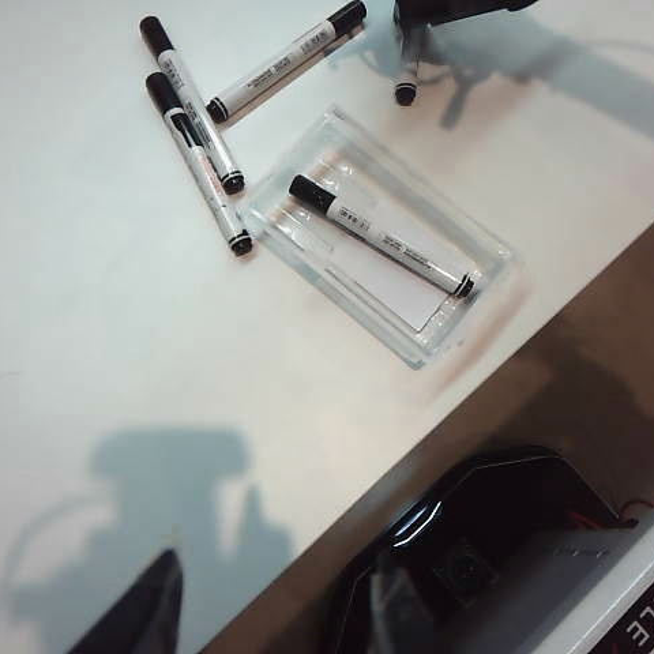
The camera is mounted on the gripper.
Could you estimate how far the marker at pixel (158,87) is from the fingertips of the gripper? A rough figure will do.
=> ~42 cm
